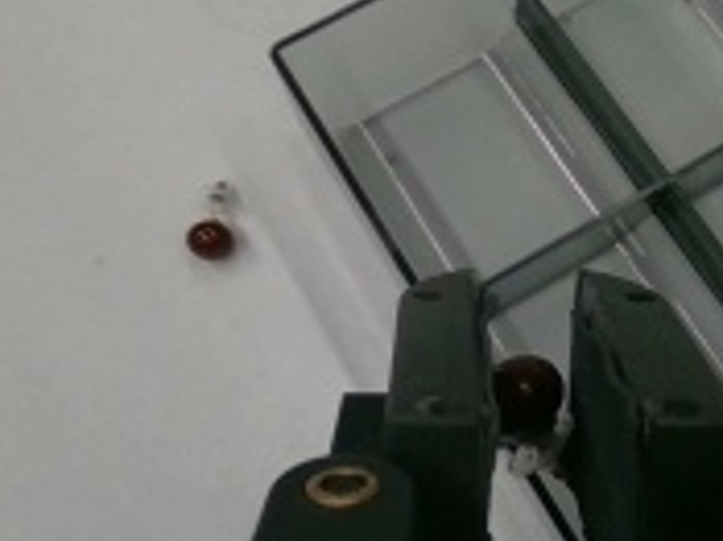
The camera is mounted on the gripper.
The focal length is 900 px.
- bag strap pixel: not in the image
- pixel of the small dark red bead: (530,390)
